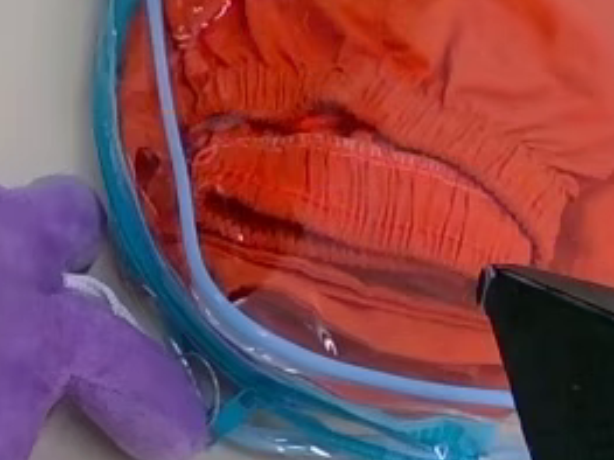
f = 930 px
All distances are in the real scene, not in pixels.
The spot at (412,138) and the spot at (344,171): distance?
2.1 cm

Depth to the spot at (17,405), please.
18.2 cm

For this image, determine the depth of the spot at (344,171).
22.6 cm

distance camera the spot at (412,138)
23.6 cm

